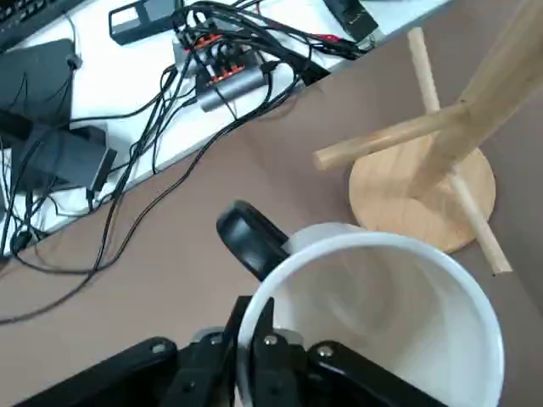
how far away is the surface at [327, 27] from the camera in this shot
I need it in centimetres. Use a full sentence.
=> The surface at [327, 27] appears at a camera distance of 43.8 centimetres.
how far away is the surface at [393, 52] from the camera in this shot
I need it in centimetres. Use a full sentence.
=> The surface at [393, 52] appears at a camera distance of 40.4 centimetres.
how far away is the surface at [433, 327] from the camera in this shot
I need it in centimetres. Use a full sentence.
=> The surface at [433, 327] appears at a camera distance of 14.8 centimetres.
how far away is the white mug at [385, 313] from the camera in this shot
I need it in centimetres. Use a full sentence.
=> The white mug at [385, 313] appears at a camera distance of 17.5 centimetres.
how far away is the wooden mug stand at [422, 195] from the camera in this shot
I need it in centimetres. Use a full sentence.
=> The wooden mug stand at [422, 195] appears at a camera distance of 35.6 centimetres.
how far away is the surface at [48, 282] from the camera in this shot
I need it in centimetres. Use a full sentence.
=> The surface at [48, 282] appears at a camera distance of 48.7 centimetres.
